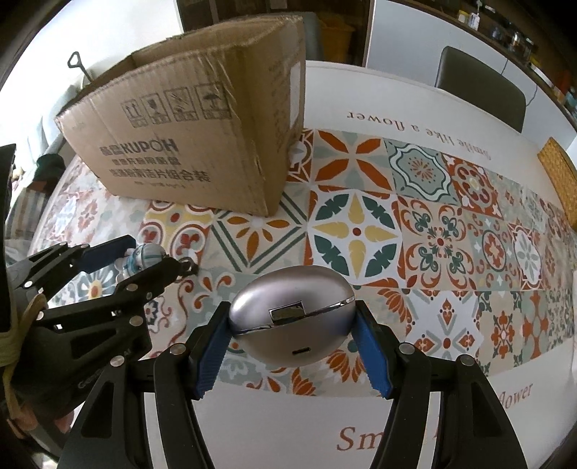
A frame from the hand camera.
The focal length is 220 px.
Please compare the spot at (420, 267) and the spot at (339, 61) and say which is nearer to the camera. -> The spot at (420, 267) is closest.
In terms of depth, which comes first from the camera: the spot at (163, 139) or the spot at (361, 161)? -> Going with the spot at (163, 139).
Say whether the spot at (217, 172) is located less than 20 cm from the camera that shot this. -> yes
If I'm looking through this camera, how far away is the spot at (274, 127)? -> Maybe 13.1 cm.
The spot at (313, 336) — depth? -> 8.8 cm or so.
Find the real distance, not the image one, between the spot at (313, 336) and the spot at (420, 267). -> 14.4 cm
